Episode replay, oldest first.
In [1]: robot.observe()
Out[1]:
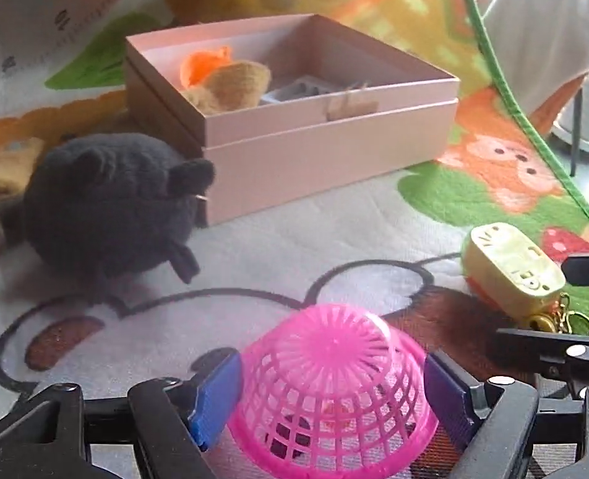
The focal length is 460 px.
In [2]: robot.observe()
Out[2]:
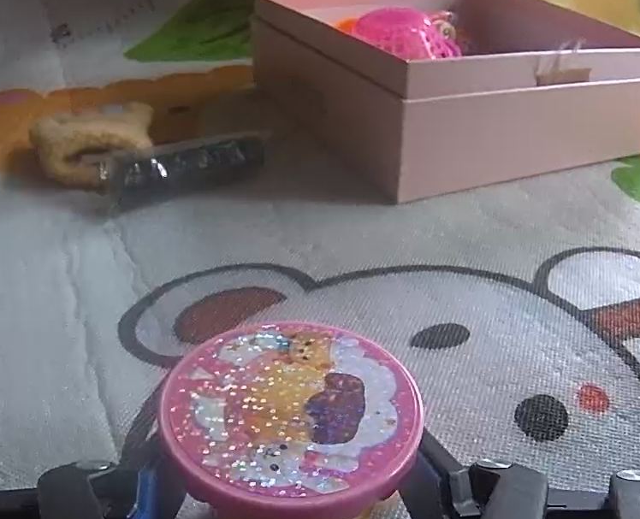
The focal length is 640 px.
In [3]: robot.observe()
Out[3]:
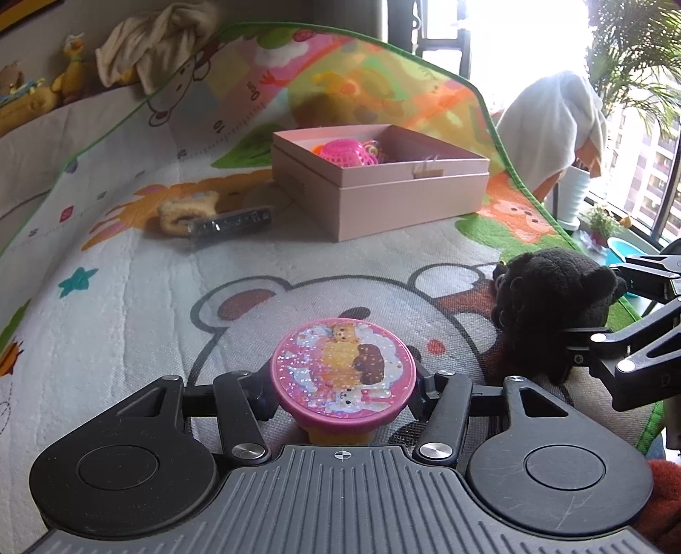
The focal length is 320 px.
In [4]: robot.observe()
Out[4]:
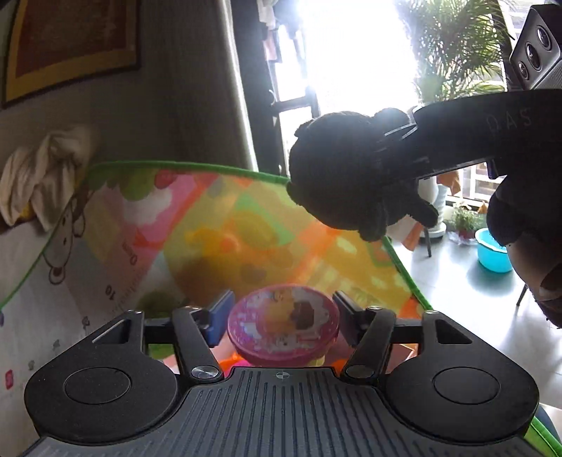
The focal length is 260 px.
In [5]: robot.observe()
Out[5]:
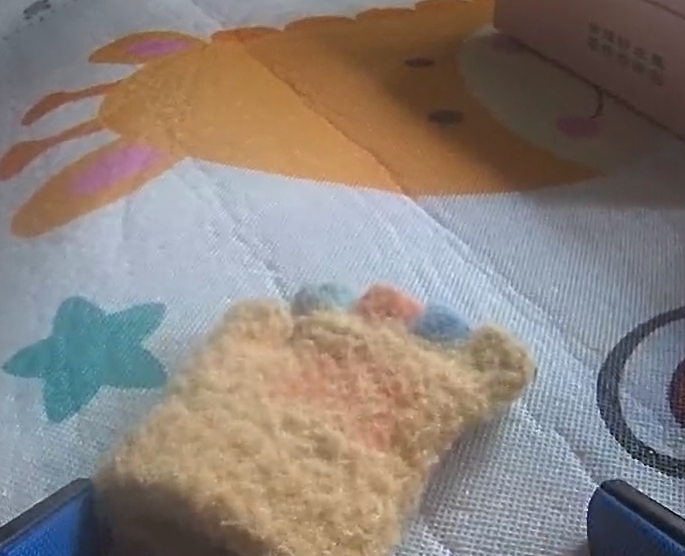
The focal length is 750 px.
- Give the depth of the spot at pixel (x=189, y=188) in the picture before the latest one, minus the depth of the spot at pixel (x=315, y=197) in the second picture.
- 4.3 inches
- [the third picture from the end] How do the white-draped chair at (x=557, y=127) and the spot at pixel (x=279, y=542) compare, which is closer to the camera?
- the spot at pixel (x=279, y=542)
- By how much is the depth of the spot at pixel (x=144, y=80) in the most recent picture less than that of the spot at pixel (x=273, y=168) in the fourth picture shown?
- 32.4 inches
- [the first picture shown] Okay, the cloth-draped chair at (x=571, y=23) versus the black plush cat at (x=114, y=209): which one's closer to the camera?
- the black plush cat
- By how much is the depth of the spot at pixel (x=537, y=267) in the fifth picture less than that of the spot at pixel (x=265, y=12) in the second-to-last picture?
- 43.2 inches
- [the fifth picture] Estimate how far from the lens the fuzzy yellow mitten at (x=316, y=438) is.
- approx. 5.6 inches
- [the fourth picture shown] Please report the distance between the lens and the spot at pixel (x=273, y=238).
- approx. 16.1 inches
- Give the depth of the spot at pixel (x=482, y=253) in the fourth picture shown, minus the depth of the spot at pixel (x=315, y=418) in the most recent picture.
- 43.2 inches
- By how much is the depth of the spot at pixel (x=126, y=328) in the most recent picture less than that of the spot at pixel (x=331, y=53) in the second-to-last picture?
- 80.4 inches
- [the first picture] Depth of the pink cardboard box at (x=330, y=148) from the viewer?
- approx. 10.9 inches
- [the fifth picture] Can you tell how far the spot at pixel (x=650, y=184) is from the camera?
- approx. 10.2 inches
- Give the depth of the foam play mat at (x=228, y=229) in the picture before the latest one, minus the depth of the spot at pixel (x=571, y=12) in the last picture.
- 3.2 inches
